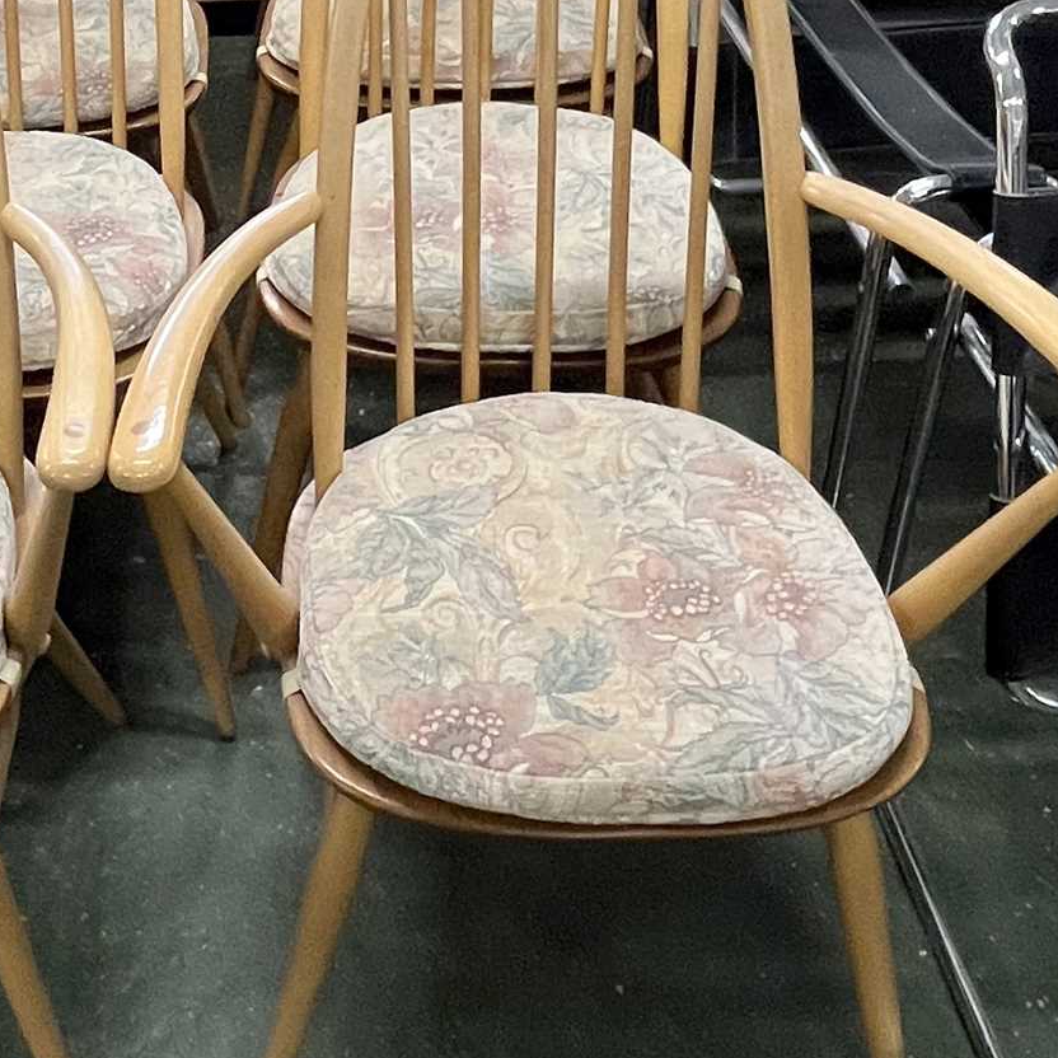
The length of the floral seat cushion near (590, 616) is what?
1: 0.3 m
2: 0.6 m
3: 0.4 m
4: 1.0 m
3
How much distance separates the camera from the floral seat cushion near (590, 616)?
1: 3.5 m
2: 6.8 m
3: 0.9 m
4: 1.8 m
4
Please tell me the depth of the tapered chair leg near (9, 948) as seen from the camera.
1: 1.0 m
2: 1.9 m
2
